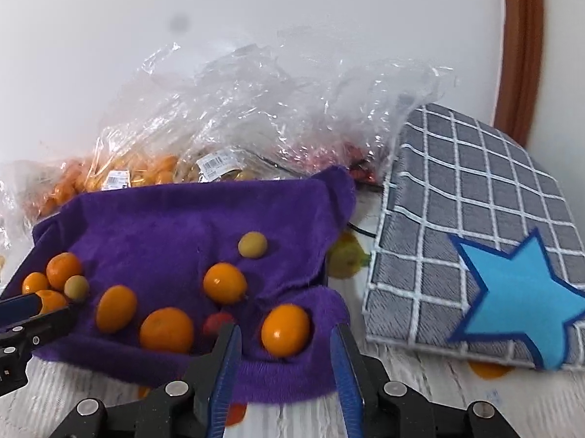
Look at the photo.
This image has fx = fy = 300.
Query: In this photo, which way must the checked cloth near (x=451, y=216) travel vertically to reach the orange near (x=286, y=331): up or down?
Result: down
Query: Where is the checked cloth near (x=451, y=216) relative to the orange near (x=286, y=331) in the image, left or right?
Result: right
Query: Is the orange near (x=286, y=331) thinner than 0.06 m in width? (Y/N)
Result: Y.
